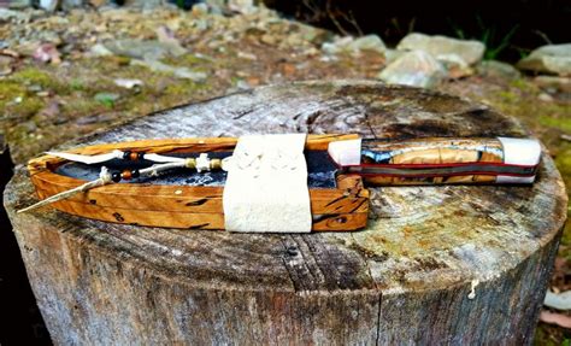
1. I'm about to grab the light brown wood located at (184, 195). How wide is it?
approximately 0.051m
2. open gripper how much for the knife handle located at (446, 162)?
approximately 0.026m
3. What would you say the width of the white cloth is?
approximately 0.047m
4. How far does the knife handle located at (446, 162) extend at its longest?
approximately 0.121m
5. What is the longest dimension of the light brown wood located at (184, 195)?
approximately 0.189m
